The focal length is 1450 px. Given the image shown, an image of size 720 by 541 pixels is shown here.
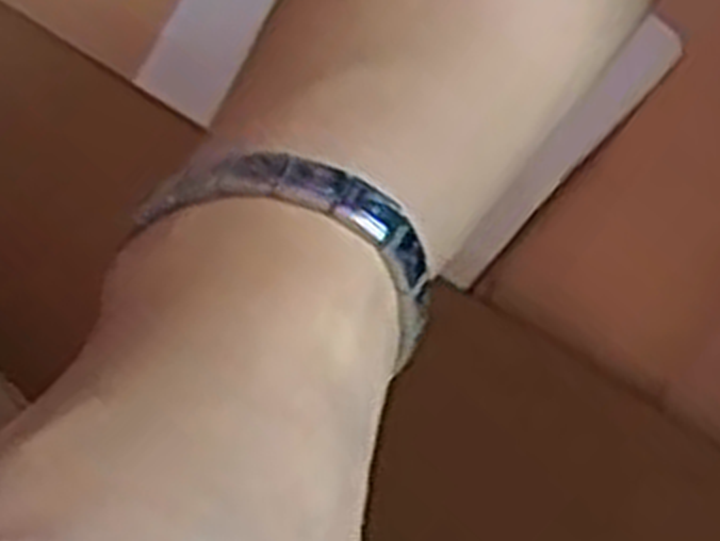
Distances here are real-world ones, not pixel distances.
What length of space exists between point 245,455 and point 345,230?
0.050m

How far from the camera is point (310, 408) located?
8.34 inches

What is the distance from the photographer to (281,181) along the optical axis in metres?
0.237

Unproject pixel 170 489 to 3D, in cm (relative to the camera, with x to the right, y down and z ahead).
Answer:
(-2.4, 2.8, 18.4)

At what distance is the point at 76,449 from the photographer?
18.9 cm

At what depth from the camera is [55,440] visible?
191 millimetres

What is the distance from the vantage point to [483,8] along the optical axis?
0.927 feet

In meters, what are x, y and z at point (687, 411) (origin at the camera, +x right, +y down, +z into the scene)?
(0.200, 0.088, 0.912)

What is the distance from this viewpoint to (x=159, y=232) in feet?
0.804

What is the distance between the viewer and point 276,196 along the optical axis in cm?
23.6

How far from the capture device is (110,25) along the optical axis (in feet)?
5.915

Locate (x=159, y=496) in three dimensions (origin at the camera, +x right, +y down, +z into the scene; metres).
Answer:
(-0.025, 0.029, 0.182)

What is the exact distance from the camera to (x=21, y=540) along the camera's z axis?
168 mm
